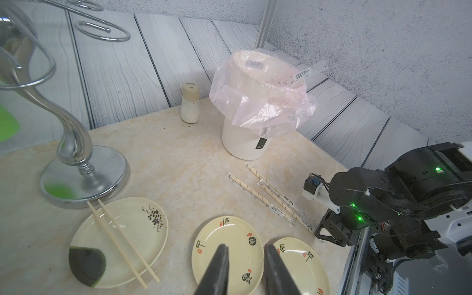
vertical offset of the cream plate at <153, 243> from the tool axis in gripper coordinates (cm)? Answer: Down 20 centimeters
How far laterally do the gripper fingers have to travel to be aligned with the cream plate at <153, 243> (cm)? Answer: Left 17 centimeters
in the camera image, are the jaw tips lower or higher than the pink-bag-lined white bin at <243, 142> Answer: Lower
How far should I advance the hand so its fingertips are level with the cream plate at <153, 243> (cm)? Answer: 15 centimeters
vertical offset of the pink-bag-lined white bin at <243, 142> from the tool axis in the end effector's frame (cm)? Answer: Down 9 centimeters
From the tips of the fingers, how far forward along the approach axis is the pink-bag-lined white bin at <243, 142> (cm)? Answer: 38 centimeters
